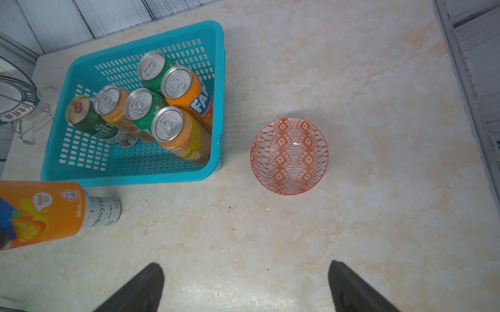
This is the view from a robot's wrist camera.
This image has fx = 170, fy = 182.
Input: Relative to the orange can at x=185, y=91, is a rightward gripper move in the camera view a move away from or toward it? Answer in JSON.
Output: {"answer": "away from"}
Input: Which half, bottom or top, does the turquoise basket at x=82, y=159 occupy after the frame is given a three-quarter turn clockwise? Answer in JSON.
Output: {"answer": "bottom"}
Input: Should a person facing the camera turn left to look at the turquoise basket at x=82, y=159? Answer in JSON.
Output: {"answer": "no"}
